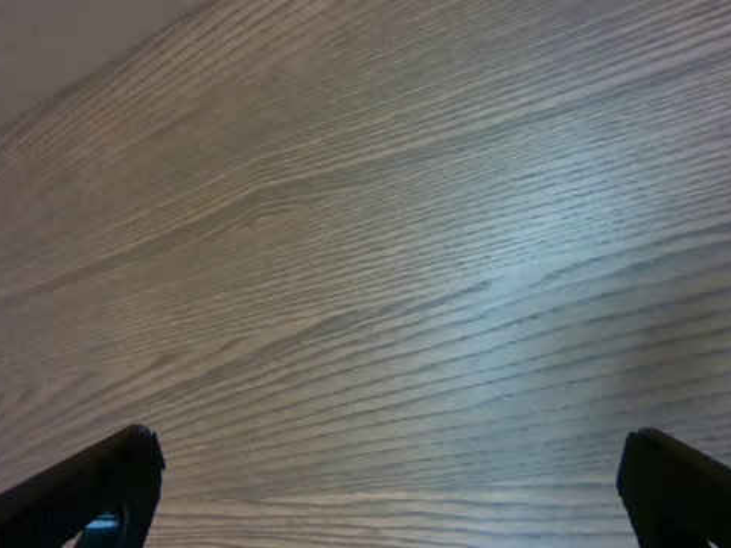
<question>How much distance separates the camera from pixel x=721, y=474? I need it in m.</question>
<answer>0.069 m</answer>
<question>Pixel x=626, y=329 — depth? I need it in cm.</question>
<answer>26.1 cm</answer>
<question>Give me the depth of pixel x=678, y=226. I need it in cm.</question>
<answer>24.9 cm</answer>
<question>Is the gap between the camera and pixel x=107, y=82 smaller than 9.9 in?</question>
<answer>no</answer>
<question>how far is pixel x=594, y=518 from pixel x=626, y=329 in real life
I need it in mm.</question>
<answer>108 mm</answer>
